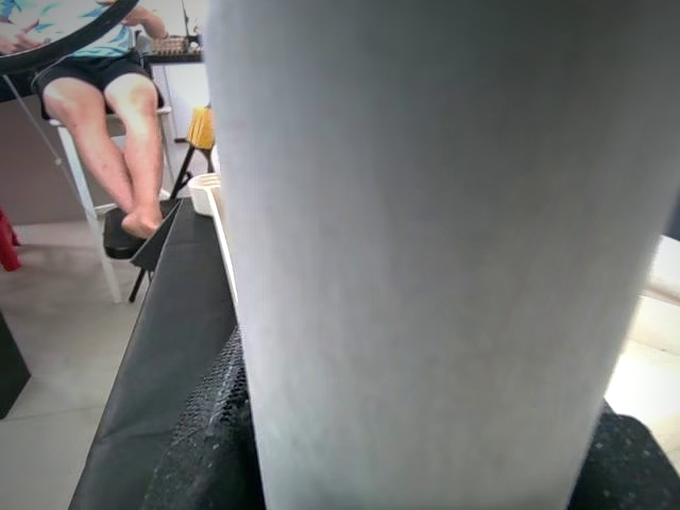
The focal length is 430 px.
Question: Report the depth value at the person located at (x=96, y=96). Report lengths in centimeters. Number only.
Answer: 106.9

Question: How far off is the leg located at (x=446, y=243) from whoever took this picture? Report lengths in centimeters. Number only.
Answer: 4.8

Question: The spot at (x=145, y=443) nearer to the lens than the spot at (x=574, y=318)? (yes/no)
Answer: no

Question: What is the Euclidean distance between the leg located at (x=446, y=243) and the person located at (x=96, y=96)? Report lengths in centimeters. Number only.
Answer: 125.2

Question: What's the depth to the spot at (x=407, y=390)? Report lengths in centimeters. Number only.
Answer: 5.5

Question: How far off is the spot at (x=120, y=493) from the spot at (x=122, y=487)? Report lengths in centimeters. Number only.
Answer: 0.3

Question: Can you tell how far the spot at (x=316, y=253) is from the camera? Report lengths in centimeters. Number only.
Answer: 5.1

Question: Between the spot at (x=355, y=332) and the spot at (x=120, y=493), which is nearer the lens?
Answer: spot at (x=355, y=332)

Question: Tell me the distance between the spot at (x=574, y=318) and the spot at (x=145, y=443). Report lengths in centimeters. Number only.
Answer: 22.1

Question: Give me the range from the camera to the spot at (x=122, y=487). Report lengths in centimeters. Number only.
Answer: 19.2

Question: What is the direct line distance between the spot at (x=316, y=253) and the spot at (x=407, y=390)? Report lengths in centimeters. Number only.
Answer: 2.1

